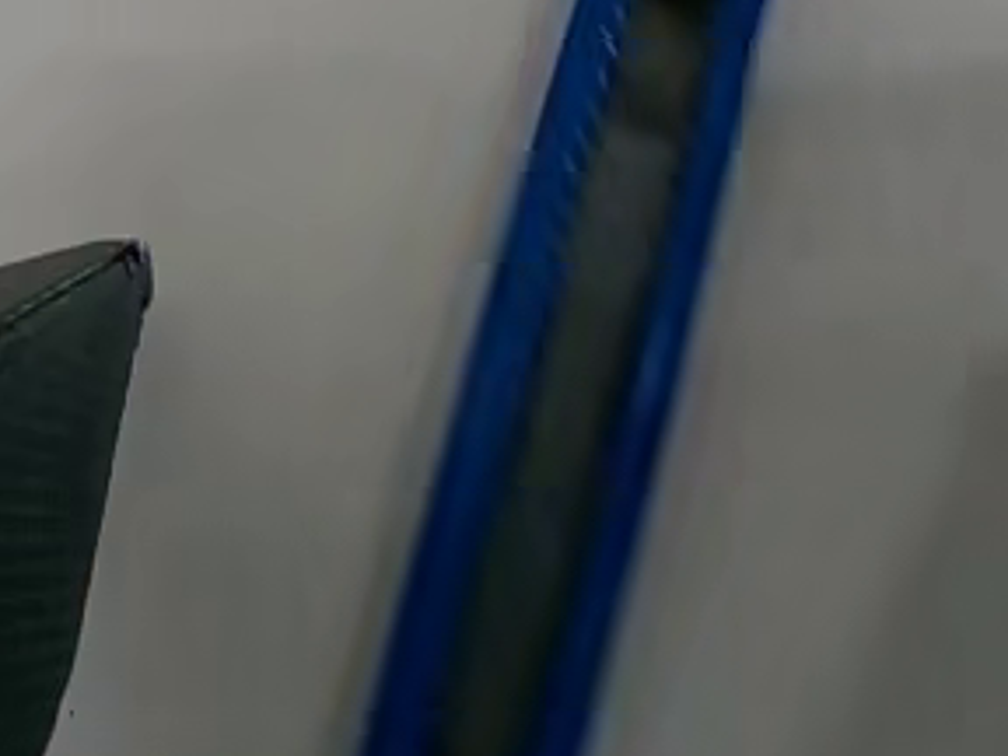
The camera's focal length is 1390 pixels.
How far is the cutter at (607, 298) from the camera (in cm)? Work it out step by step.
Physical span ≈ 1.5 cm
Edge pixels: (491, 268), (691, 321)
Span in the image = √((691 − 491)² + (321 − 268)²) = 207 px
Depth = focal length × physical span / span in the image = 1390 × 1.5 / 207 = 10.1 cm
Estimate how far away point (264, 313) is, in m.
0.109
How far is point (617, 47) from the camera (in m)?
0.110
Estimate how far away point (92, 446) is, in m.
0.089
